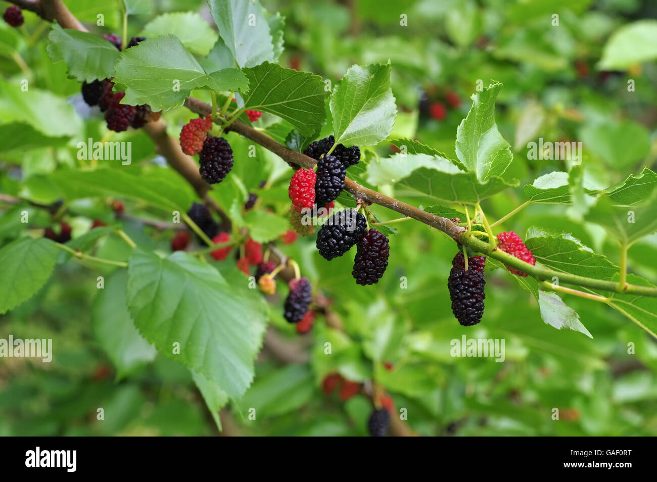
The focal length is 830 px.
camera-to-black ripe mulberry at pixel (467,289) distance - 253 mm
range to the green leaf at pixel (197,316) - 308 mm
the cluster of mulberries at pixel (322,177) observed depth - 255 mm
